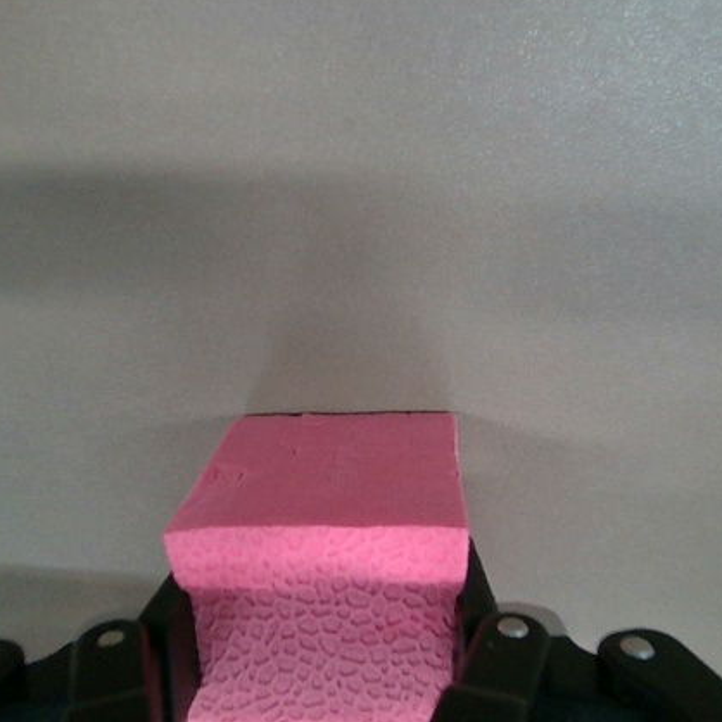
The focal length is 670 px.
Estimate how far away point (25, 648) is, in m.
0.206
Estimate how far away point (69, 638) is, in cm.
20.5
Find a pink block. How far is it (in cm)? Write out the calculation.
Pixel: (315, 544)
Edges: (177, 577), (465, 573)
Size in the image = sqrt((465 - 177)^2 + (577 - 573)^2) = 288 px
Actual size: about 5.6 cm
Distance from the camera = focal length * actual size / size in the image = 670 * 5.6 / 288 = 13.0 cm
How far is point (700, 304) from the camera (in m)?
0.169
